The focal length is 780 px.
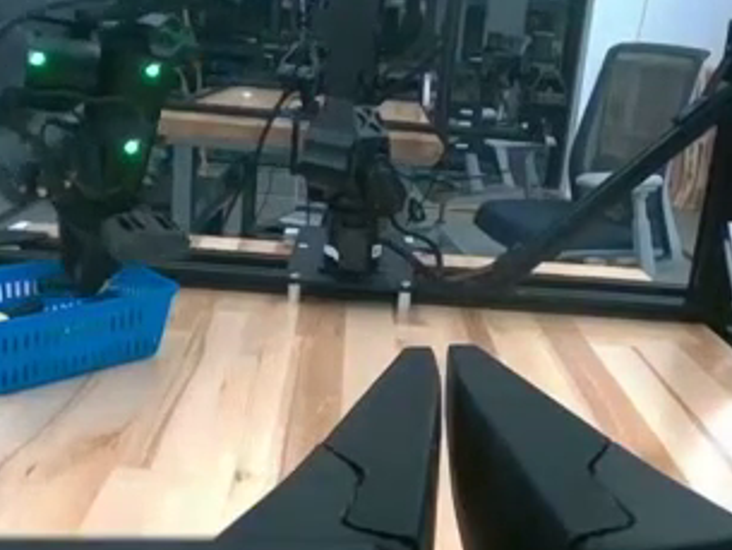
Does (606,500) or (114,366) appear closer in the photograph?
(606,500)

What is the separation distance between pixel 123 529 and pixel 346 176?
0.394 meters

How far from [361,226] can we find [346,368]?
0.569 feet

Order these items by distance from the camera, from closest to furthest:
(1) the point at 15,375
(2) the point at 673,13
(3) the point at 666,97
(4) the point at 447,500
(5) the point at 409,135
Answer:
1. (4) the point at 447,500
2. (1) the point at 15,375
3. (5) the point at 409,135
4. (3) the point at 666,97
5. (2) the point at 673,13

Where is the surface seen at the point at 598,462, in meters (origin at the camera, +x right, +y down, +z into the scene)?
(0.021, 0.017, 0.071)

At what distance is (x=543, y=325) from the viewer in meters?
0.763

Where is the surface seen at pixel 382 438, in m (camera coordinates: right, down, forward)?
(0.002, 0.016, 0.076)

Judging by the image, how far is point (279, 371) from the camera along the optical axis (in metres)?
0.612

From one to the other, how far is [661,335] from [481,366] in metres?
0.724

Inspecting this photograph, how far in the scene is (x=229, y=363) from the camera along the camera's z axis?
2.019 ft

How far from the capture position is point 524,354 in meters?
0.692

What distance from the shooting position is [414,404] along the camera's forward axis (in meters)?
0.085

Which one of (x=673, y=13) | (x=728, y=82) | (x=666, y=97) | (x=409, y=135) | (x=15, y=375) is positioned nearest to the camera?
(x=15, y=375)

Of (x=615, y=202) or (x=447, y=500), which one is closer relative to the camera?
(x=447, y=500)

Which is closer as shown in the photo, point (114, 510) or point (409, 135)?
point (114, 510)

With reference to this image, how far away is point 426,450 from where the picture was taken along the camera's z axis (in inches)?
2.89

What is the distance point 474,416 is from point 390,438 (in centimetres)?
1.3

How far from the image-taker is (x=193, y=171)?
2.005 m

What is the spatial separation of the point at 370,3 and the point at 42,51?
308 mm

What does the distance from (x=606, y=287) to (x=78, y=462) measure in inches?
22.16

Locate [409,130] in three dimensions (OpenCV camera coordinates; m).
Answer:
(0.096, -0.321, 1.712)

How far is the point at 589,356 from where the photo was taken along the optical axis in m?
0.696

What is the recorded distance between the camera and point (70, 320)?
546 millimetres
